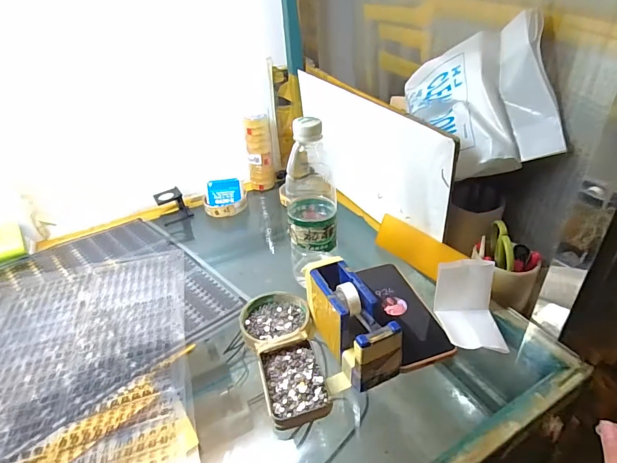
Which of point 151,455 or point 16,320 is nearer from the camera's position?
point 151,455

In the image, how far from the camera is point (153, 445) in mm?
352

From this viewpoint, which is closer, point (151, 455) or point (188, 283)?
point (151, 455)

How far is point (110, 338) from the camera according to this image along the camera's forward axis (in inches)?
18.46

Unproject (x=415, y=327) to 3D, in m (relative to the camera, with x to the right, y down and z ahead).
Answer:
(0.184, 0.164, 0.651)

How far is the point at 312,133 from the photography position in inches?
16.33

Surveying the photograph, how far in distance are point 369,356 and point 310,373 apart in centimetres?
8.3

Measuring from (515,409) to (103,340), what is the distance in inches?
18.24

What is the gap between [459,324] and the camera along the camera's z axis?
1.457 ft

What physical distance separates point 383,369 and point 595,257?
0.235m

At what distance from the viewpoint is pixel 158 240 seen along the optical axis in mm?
663

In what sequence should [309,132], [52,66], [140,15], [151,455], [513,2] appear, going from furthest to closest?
[140,15], [52,66], [513,2], [309,132], [151,455]

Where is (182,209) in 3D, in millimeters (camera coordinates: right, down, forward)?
(-233, -41, 720)

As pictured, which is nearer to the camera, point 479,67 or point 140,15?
point 479,67

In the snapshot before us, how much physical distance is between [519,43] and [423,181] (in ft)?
0.629

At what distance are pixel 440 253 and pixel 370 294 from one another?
0.606 feet

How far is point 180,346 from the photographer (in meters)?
0.453

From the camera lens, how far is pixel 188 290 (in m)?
0.541

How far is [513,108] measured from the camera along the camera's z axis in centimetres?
46.7

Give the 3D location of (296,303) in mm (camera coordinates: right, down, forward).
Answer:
(-14, 93, 494)

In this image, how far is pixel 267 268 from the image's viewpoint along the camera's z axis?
0.873m

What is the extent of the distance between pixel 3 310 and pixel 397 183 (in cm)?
58.0

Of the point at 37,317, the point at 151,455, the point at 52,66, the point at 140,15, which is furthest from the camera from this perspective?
the point at 140,15
